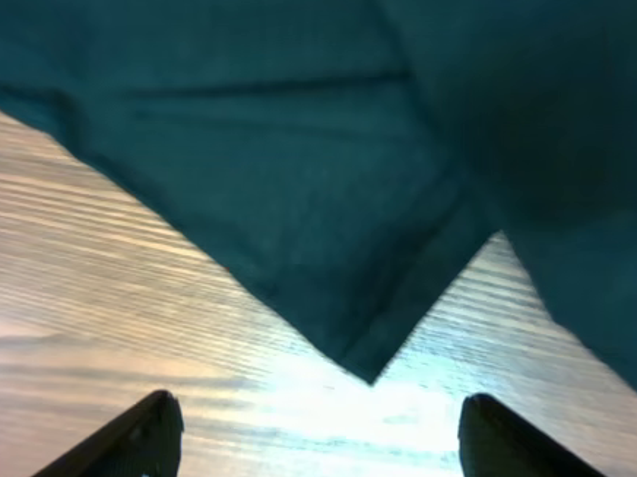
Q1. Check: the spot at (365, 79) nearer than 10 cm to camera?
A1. No

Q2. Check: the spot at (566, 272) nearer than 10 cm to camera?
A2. No

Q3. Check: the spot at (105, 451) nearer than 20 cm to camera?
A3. Yes

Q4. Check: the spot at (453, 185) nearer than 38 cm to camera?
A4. Yes

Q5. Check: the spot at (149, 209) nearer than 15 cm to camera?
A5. No

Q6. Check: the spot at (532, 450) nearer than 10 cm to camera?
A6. Yes

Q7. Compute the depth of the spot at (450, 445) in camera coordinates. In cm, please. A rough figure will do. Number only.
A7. 20

